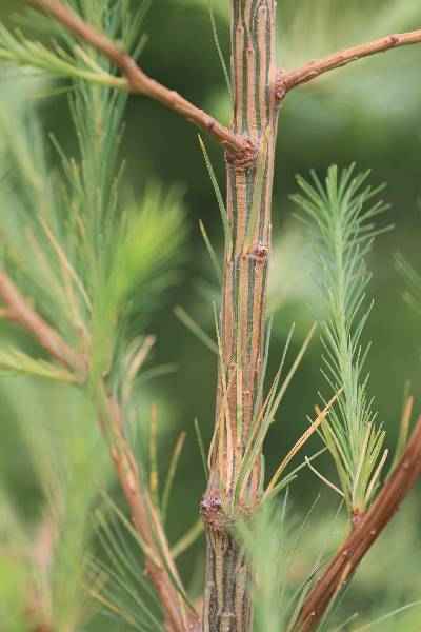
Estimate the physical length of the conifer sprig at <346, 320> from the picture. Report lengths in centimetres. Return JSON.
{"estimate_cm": 7.5}
